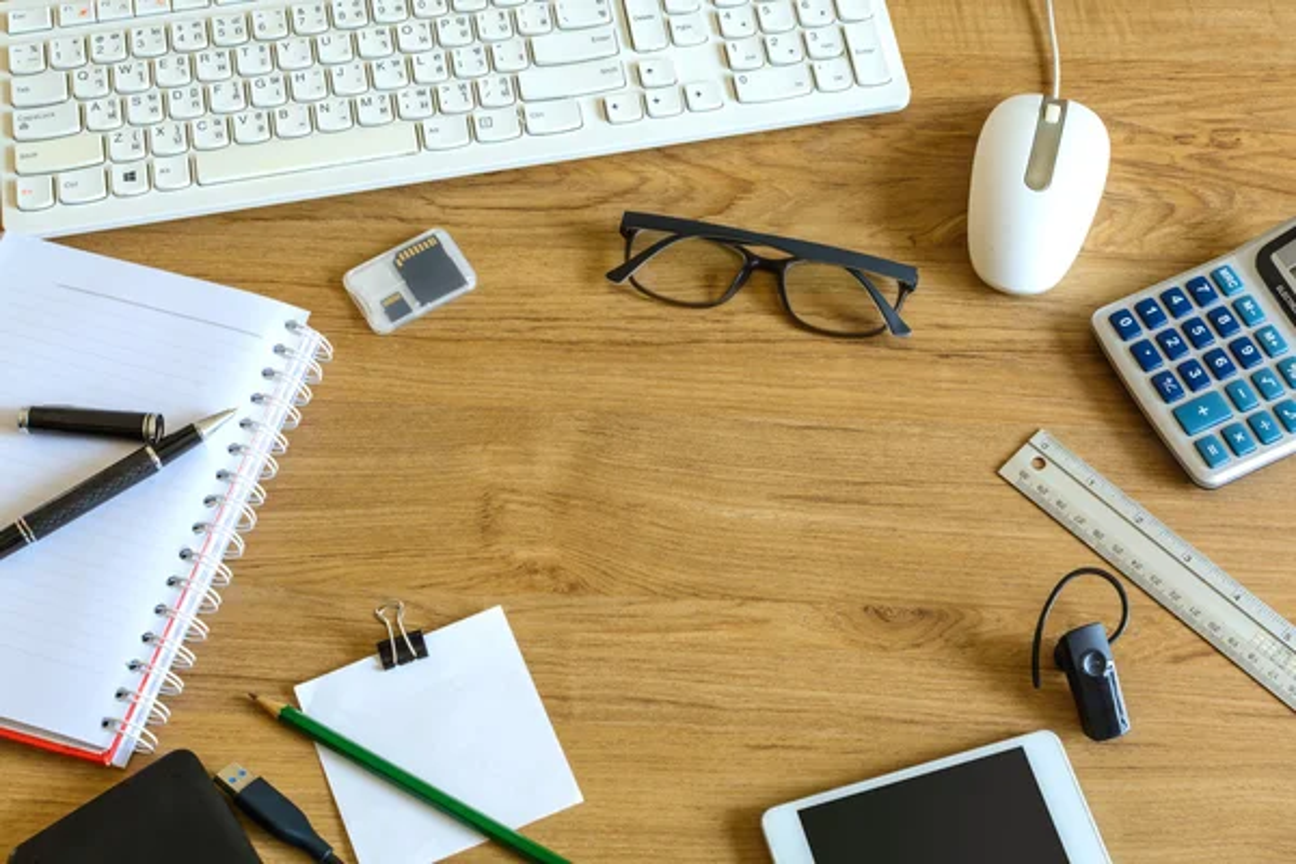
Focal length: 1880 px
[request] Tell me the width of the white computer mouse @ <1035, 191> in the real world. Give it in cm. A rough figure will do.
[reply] Around 6 cm across.
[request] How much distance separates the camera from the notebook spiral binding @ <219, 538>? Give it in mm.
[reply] 808 mm, roughly.
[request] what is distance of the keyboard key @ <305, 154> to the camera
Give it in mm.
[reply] About 862 mm.
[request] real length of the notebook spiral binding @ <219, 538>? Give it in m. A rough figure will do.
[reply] Roughly 0.20 m at its longest.
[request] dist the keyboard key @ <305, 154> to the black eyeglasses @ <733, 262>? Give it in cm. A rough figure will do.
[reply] The distance is about 20 cm.
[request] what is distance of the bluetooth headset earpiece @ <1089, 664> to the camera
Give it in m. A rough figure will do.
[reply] Estimated at 0.78 m.
